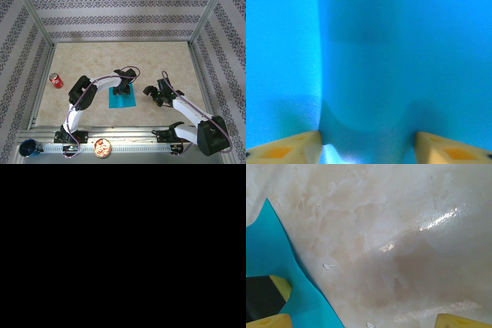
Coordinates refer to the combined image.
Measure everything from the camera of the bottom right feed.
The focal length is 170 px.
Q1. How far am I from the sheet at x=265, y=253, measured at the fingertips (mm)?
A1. I'd put it at 195 mm.

